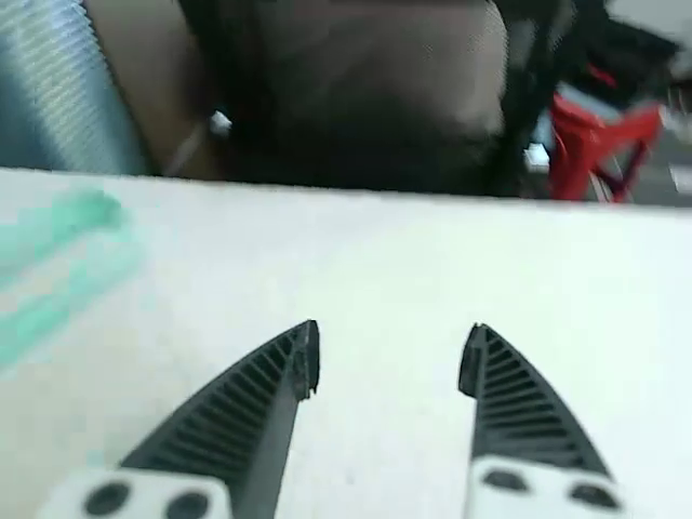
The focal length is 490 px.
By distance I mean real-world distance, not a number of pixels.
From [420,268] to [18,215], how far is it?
13.90 inches

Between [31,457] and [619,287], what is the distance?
42.5cm

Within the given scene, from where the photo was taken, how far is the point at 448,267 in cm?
39.0

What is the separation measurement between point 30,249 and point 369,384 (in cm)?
30.3

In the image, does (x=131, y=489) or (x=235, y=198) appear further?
(x=235, y=198)

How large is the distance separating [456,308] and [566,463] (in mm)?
287

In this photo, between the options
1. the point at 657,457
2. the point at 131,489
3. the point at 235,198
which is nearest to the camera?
the point at 131,489

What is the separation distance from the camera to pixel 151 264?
39.2 cm

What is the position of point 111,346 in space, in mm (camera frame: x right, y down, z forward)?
(-171, 61, 344)

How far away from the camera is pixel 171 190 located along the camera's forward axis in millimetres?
450

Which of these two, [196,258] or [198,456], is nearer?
[198,456]

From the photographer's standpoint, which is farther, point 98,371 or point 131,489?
point 98,371

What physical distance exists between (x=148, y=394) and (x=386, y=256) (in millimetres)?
200

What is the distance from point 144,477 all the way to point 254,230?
0.350m

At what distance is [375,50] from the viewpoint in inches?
20.98

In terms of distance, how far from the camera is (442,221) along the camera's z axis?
1.396ft

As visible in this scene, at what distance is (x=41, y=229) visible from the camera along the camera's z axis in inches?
16.46

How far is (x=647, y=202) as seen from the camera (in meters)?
1.506

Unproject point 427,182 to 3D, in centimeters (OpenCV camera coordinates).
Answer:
(9.3, -10.2, 63.6)

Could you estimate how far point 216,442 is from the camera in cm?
8.9

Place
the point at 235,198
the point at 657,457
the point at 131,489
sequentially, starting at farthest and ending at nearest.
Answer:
1. the point at 235,198
2. the point at 657,457
3. the point at 131,489

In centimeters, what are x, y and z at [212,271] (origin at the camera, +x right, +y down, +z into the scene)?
(-11.4, 1.0, 38.7)

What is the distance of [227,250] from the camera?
0.402 metres
